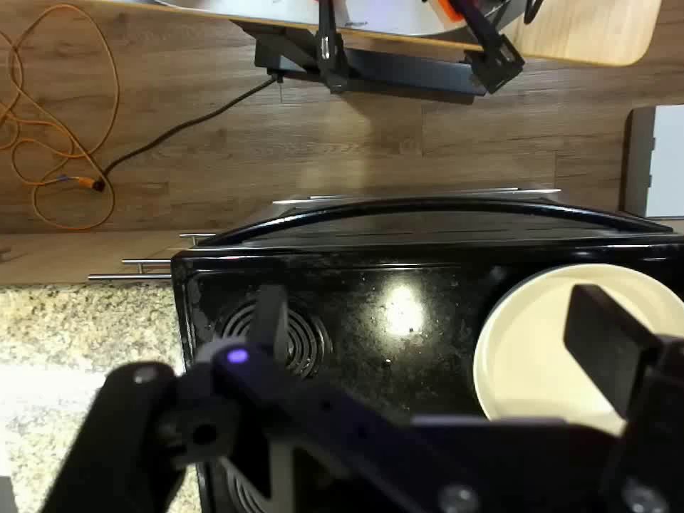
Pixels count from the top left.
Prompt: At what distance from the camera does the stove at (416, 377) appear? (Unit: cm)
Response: 79.3

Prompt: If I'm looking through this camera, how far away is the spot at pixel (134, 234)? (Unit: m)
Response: 1.600

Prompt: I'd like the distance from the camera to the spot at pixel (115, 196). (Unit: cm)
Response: 167.2

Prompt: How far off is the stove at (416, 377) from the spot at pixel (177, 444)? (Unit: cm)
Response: 71.3

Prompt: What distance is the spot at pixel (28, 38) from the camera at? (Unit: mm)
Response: 1583

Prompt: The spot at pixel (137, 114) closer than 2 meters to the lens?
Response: Yes

